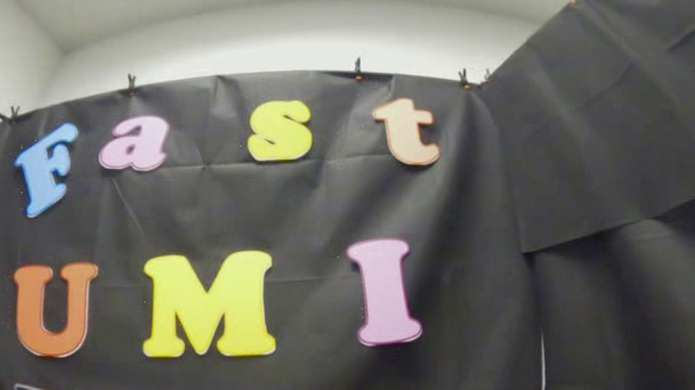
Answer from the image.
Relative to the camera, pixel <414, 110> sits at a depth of 1.2 m.
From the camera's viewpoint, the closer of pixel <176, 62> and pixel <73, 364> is pixel <73, 364>.
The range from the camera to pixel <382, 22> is 2.0 m.
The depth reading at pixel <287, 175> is 1.1 m.
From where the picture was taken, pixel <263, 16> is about 1.9 m away.
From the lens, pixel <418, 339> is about 0.9 m away.
